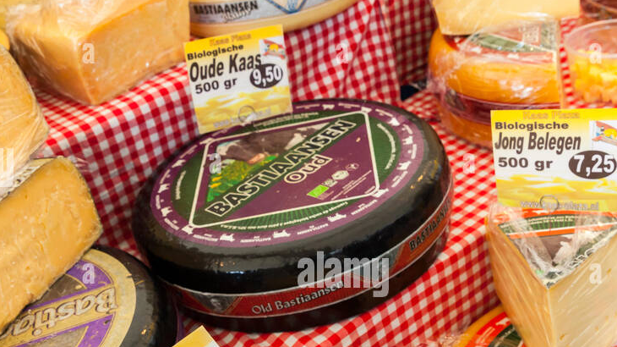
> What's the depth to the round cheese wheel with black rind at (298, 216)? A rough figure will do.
about 913 millimetres
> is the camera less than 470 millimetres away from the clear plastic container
nope
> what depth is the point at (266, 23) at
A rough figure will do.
about 1082 millimetres
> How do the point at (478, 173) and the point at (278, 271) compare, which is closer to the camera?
the point at (278, 271)
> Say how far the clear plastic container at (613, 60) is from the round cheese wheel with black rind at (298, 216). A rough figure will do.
about 454 millimetres
